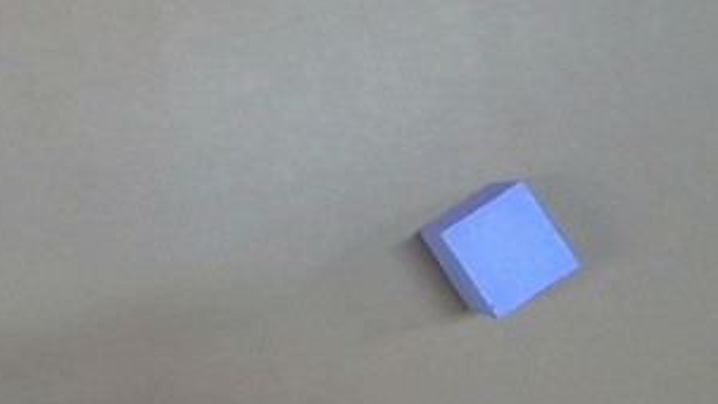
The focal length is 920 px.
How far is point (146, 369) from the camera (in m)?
0.594
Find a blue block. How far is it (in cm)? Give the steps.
Location: (498, 245)
Endpoints: (468, 200), (531, 298)
Span in pixels = √((531 − 468)² + (298 − 200)²) = 117 px
Actual span ≈ 6.8 cm
Distance from the camera = focal length × actual span / span in pixels = 920 × 6.8 / 117 = 53.5 cm
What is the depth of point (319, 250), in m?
0.595
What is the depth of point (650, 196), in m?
0.601
